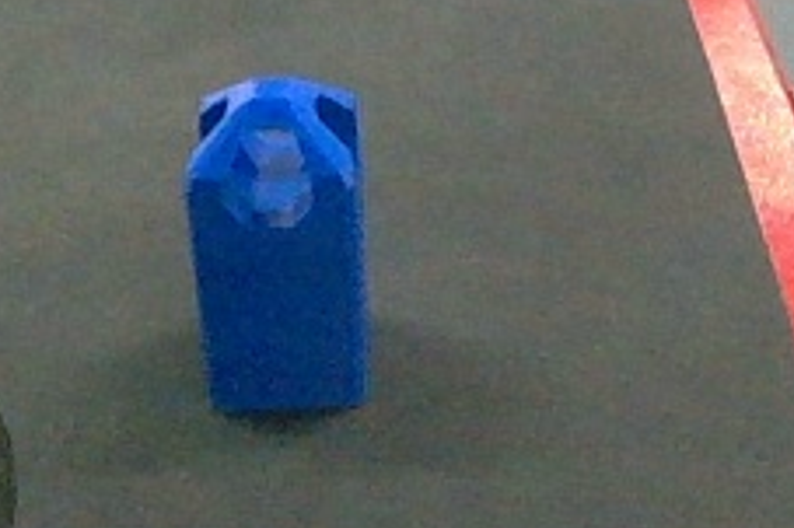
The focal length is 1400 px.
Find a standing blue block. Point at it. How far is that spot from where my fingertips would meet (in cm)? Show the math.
Where the fingertips would meet: pixel (570, 416), depth ~ 10.1 cm
Standing blue block: pixel (281, 250), depth ~ 37.9 cm
Ahead = object depth - fingertip depth = 37.9 - 10.1 = 27.8 cm
Right of the fingertips ~ -5.3 cm
Down from the fingertips ~ 1.8 cm
Total distance = sqrt(ahead**2 + right**2 + down**2) = sqrt(27.8**2 + (-5.3)**2 + 1.8**2) = 28.4 cm
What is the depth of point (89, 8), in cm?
65.7
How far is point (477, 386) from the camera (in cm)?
42.0
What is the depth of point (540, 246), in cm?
48.3
